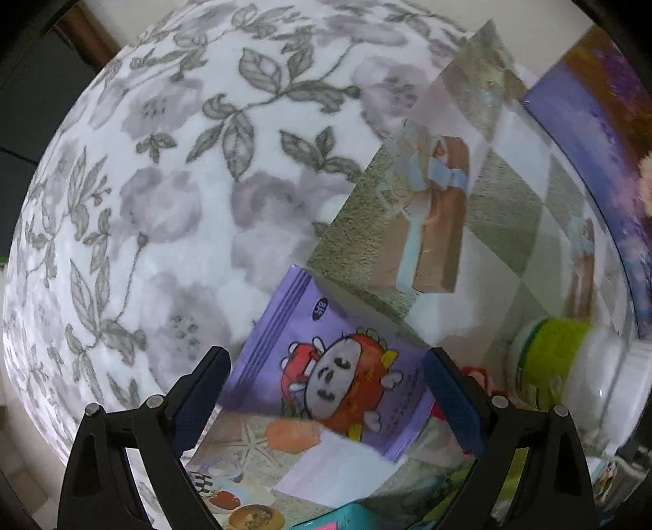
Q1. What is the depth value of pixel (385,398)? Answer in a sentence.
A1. Pixel (385,398) sits about 98 mm away.

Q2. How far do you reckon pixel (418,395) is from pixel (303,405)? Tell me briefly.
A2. Close to 57 mm.

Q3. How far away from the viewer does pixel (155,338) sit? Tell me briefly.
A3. Roughly 117 mm.

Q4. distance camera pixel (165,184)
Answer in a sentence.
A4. The camera is 117 mm from pixel (165,184).

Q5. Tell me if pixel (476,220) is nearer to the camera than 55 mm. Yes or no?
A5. No

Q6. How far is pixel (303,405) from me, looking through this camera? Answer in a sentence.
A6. It's 88 mm away.

